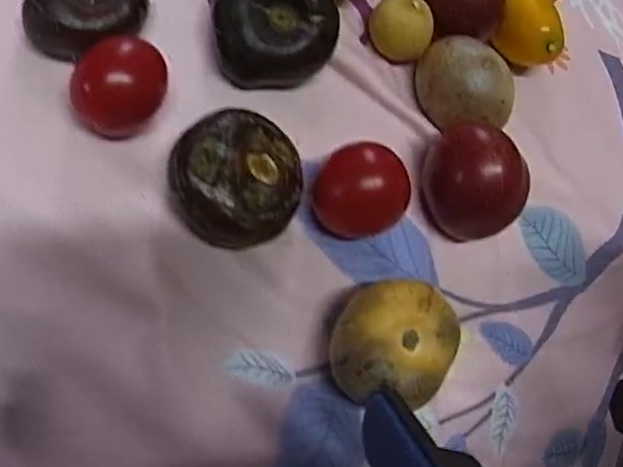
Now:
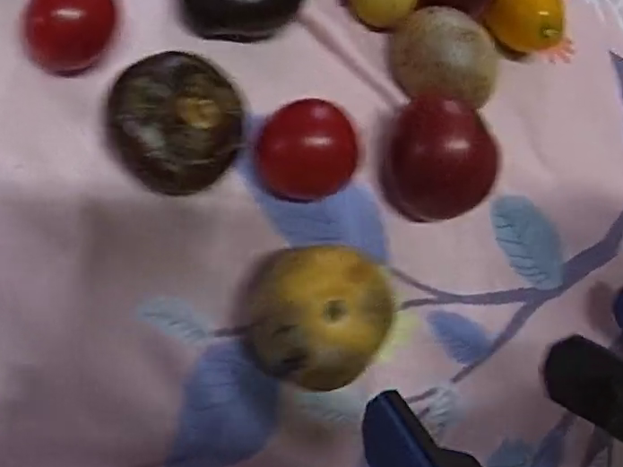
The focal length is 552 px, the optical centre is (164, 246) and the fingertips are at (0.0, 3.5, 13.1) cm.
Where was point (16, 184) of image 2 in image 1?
[87, 254]
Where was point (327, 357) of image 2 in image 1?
[407, 383]
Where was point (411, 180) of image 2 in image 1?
[453, 206]
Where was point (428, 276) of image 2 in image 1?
[474, 291]
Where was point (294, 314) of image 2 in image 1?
[375, 349]
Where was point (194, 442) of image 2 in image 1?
out of view
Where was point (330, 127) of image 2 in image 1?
[382, 168]
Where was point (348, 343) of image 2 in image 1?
[424, 368]
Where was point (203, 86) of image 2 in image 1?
[261, 141]
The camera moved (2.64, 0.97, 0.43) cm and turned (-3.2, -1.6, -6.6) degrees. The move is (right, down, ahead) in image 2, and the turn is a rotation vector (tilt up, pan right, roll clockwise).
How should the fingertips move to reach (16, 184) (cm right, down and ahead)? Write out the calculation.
Match in image 1: (87, 254)
Lens distortion: small
Without the rotation = (87, 254) rotated by (3.2, 1.6, 6.6) degrees = (104, 215)
Shift in x = 104 - 16 = 88 px
Pixels from centre = 104 - 164 = -60 px
Depth = (focal length * move right - pixels from centre * move ahead) / shift = (552 * 2.64 - (-60) * 0.43) / 88 = (1457.28 - (-25.8)) / 88 = 1483.08 / 88 = 16.9 cm
Right of the camera ≈ -4.7 cm
Down from the camera ≈ -1.9 cm
Offset = (right, down, depth) - fingertips = (-4.7, -1.9, 16.9) - (0.0, 3.5, 13.1) = (-4.7, -5.4, 3.8) cm
Between the fingers? no
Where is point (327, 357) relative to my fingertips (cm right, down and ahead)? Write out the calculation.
Match in image 1: (407, 383)
Lens distortion: too large to triangulate
Depth by eye ≈ 13.9 cm
Right of the camera ≈ 4.3 cm
Down from the camera ≈ 2.9 cm
Offset = (right, down, depth) - fingertips = (4.3, 2.9, 13.9) - (0.0, 3.5, 13.1) = (4.3, -0.6, 0.8) cm
Between the fingers? maybe
